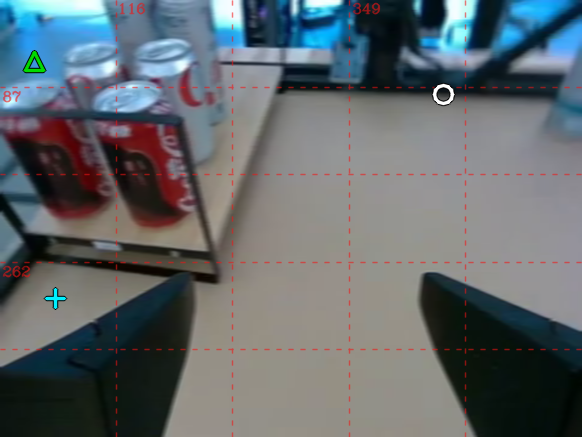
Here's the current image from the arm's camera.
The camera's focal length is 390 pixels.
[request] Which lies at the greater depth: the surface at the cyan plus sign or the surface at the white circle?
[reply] the surface at the white circle
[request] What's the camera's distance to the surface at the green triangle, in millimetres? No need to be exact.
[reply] 2924 millimetres
